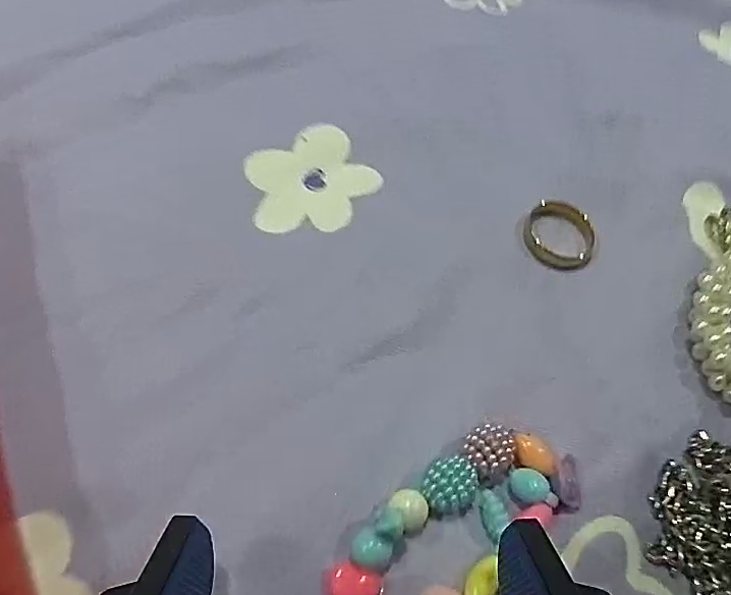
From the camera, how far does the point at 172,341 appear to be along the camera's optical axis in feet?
0.546

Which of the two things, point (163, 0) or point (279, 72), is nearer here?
point (279, 72)

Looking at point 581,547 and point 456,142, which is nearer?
point 581,547

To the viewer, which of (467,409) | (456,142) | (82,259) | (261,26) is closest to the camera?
(467,409)

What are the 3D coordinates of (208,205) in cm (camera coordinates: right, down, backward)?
(-4.9, -3.0, -19.3)

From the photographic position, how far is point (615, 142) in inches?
8.65

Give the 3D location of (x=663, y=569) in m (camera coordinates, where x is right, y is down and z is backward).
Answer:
(0.075, 0.066, -0.134)

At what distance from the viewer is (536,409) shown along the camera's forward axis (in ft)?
0.523

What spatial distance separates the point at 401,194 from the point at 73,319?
0.350 feet

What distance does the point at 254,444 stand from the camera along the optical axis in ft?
0.493

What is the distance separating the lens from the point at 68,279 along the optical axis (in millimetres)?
177

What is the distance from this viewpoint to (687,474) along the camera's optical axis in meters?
0.149

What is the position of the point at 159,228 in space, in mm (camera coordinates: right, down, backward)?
(-64, -22, -188)

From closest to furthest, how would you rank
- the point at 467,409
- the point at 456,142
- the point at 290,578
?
the point at 290,578, the point at 467,409, the point at 456,142

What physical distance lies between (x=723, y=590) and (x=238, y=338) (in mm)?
145

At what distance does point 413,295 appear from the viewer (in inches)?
6.98

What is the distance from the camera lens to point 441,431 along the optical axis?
0.154 metres

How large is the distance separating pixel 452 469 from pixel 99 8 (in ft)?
0.787

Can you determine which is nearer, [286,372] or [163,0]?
[286,372]

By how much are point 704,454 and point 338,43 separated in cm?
19.4

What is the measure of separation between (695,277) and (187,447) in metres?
0.165

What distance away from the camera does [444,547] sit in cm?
13.6

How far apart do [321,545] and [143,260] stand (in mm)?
100
